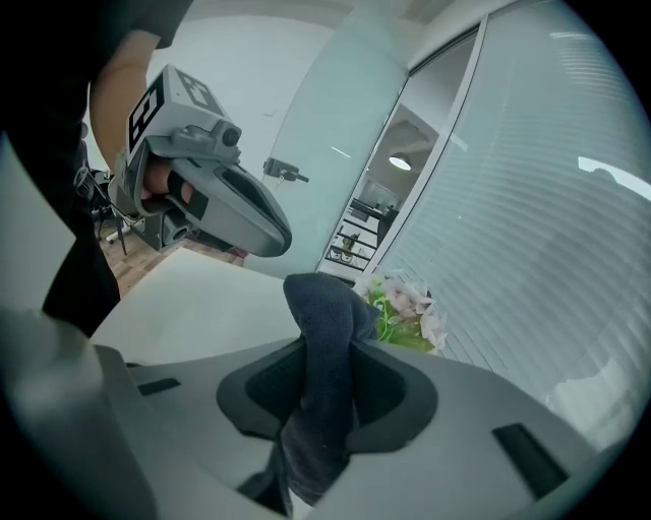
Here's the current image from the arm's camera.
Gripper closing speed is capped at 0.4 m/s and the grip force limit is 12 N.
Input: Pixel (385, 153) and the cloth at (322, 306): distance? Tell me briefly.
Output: It's about 420.2 cm.
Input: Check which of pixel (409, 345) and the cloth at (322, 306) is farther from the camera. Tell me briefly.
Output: pixel (409, 345)
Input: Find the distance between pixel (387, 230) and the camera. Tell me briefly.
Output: The camera is 148.3 cm from pixel (387, 230).
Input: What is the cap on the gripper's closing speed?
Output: 0.4 m/s
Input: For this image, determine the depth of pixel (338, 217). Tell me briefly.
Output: About 143.7 cm from the camera.
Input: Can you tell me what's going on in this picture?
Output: A gripper holds a dark grey piece of fabric over a white table, while a person in dark clothing holds another handheld gripper device near a glass door and some artificial-looking flowers.
